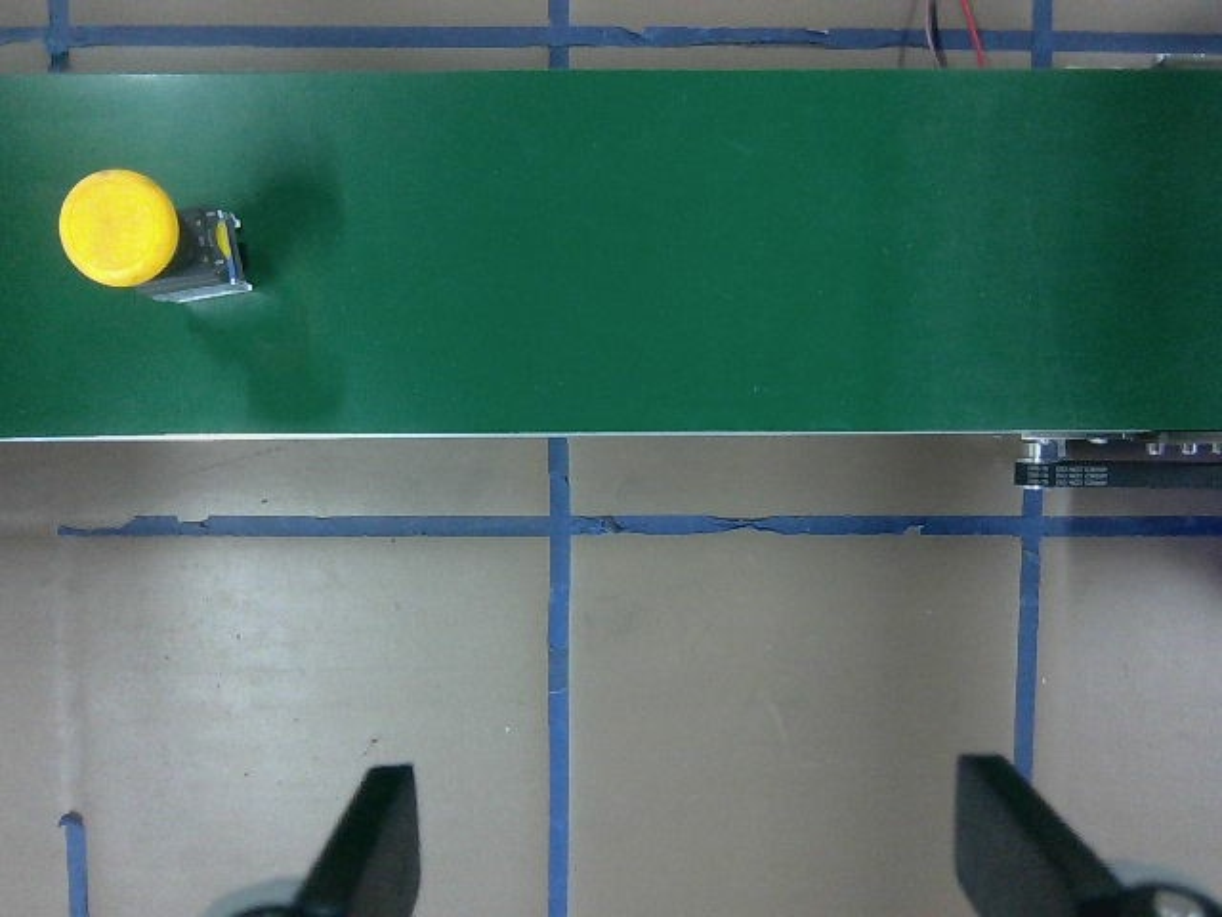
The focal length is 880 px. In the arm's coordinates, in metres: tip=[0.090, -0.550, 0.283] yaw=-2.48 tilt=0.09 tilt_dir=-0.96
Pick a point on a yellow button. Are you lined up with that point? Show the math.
Yellow button: at (117, 218)
Going straight down, the gripper lands at: (639, 574)
Gap right in the image ≈ -0.187 m
Gap up in the image ≈ 0.148 m
Image right, in the arm's axes = (cos(yaw), sin(yaw)) = (cos(-2.48), sin(-2.48)) = (-0.789, -0.614)
Image up, in the arm's axes = (-sin(yaw), cos(yaw)) = (0.614, -0.789)
Move = gap right × image right + gap up × image up = -0.187 × (-0.789, -0.614) + 0.148 × (0.614, -0.789) = (0.238, -0.002) m
Target = tip + move = (0.090, -0.550) + (0.238, -0.002) = (0.328, -0.552) m
Distance to move = √(0.238² + (-0.002)²) = 0.238 m
Lined up (within 0.02 m)? 0.238 ≥ 0.02, so no
